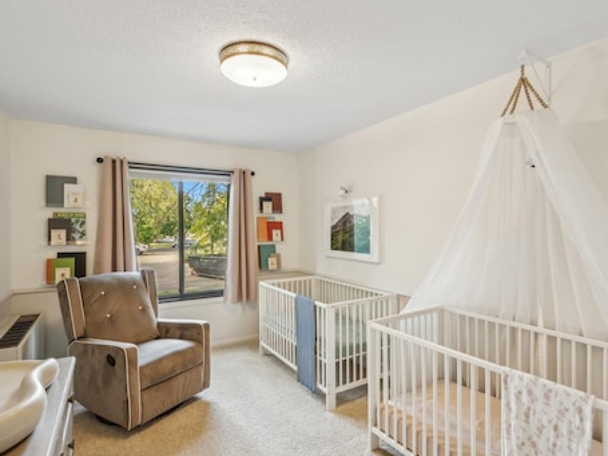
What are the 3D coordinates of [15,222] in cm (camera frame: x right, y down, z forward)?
(-262, -5, 333)

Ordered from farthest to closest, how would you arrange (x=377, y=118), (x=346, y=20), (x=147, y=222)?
(x=147, y=222) → (x=377, y=118) → (x=346, y=20)

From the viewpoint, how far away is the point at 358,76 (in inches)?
89.8

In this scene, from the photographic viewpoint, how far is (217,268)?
440cm

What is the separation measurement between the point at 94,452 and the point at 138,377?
465 millimetres

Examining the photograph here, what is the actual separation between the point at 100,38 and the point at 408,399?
269 cm

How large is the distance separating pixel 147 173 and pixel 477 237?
10.9 feet

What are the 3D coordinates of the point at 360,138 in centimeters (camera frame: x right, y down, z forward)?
(59, -93, 357)

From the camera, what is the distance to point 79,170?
11.7ft

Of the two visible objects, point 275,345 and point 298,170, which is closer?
point 275,345

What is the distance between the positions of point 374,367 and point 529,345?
3.10ft

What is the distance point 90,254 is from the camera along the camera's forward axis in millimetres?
3599

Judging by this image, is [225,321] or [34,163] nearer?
[34,163]

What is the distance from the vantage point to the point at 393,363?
2108mm

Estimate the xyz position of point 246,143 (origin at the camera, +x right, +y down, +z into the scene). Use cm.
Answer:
(-66, -100, 415)

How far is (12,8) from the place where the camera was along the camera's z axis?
163 cm

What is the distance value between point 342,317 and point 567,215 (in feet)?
7.06

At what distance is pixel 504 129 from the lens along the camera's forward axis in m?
1.89

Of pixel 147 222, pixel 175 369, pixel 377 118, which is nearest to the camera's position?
pixel 175 369

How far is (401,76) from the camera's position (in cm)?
227

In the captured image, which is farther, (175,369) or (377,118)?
(377,118)

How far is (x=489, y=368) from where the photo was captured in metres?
1.58

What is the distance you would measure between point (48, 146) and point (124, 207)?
863mm
